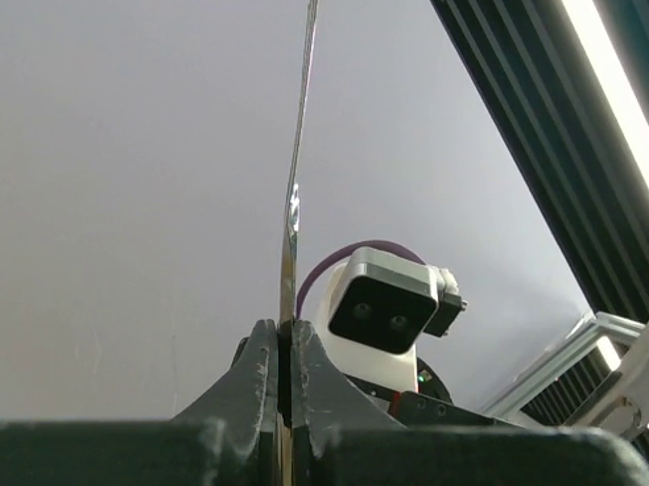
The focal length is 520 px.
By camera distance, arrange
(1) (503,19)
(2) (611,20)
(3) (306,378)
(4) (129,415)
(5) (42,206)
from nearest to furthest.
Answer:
(3) (306,378)
(5) (42,206)
(4) (129,415)
(2) (611,20)
(1) (503,19)

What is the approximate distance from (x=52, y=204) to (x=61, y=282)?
0.110m

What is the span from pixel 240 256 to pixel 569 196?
2.057 metres

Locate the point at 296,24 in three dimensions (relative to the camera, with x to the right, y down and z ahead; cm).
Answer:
(-4.2, -31.6, 75.9)

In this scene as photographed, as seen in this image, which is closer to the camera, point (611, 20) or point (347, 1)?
point (347, 1)

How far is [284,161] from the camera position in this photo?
77.6cm

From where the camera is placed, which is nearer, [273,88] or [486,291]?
[273,88]

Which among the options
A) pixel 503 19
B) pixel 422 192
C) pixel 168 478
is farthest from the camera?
pixel 503 19

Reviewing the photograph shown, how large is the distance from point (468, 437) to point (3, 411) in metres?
0.843

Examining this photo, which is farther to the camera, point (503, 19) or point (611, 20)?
point (503, 19)

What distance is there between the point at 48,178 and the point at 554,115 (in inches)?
81.51

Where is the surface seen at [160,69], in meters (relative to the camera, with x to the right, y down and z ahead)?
(-0.228, -0.241, 0.712)

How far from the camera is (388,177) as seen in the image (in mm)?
810

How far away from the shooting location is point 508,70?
231.6 centimetres

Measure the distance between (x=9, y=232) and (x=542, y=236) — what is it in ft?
2.736

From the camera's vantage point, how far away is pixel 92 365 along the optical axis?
2.380ft

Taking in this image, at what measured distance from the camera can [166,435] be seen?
0.106ft

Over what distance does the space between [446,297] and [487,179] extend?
0.656 m

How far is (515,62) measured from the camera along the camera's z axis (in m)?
2.318

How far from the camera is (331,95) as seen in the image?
2.527ft

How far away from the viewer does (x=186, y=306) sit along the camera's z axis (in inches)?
29.81

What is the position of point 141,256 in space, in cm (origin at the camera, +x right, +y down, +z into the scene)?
(-26.5, 1.9, 73.1)

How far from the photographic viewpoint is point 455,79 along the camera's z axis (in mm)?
824
